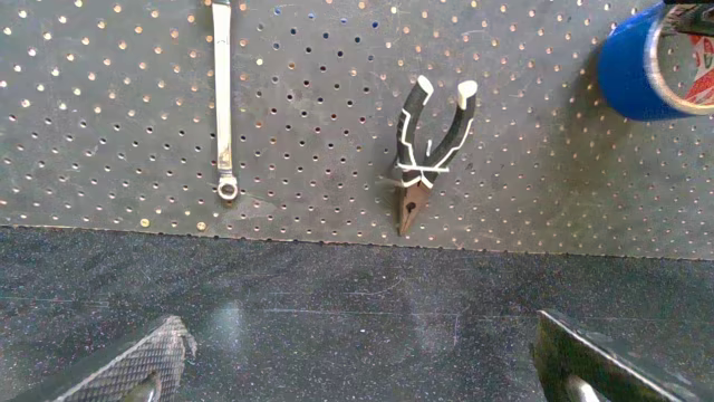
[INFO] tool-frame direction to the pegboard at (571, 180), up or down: down
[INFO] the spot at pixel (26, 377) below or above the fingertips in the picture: below
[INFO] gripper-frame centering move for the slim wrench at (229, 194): left 12.7 centimetres / down 7.1 centimetres
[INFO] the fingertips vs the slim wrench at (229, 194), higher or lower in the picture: lower
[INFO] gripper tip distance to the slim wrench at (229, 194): 26.9 centimetres
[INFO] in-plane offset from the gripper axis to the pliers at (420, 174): right 4.7 centimetres / down 4.7 centimetres
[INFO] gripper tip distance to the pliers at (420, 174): 23.8 centimetres
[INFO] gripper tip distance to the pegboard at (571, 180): 36.1 centimetres
